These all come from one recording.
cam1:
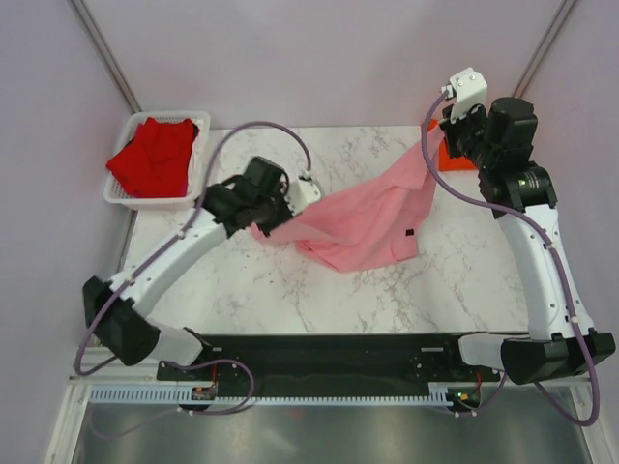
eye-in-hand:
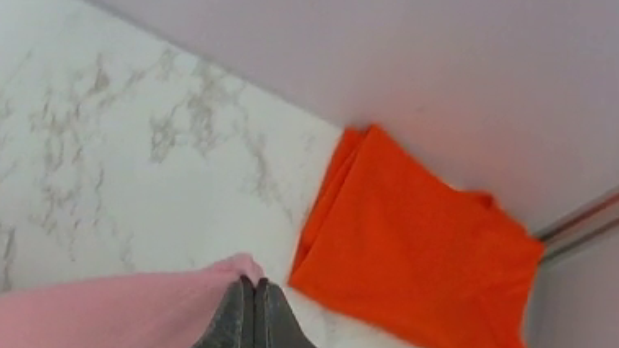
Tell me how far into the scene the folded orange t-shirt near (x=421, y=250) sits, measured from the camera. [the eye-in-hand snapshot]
Looks like 24.0 inches.

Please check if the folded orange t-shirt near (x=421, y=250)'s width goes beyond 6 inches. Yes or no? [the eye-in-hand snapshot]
yes

